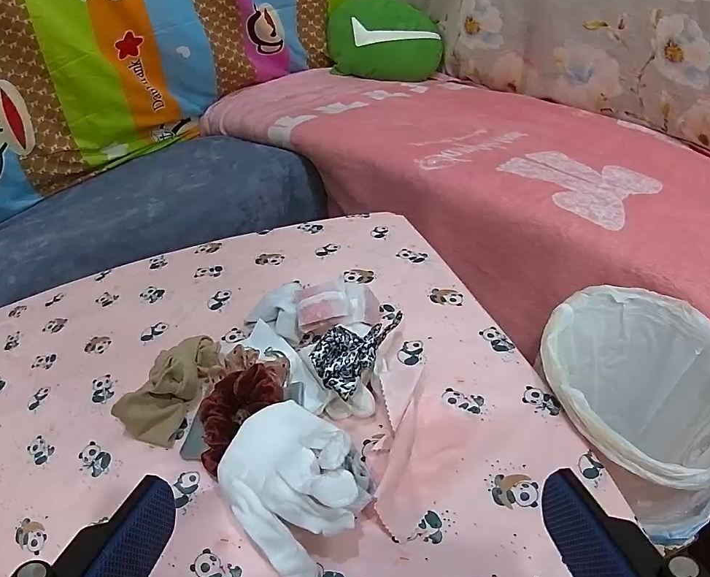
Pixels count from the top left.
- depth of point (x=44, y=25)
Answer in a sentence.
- I'd estimate 63.6 cm.
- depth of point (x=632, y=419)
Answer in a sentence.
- I'd estimate 48.5 cm.
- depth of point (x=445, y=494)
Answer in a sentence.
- I'd estimate 27.9 cm.
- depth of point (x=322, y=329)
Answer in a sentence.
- I'd estimate 40.7 cm.
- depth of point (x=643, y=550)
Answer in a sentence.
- I'd estimate 6.5 cm.
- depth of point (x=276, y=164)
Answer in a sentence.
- I'd estimate 85.9 cm.
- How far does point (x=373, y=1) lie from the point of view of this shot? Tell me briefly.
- Depth: 118.4 cm.
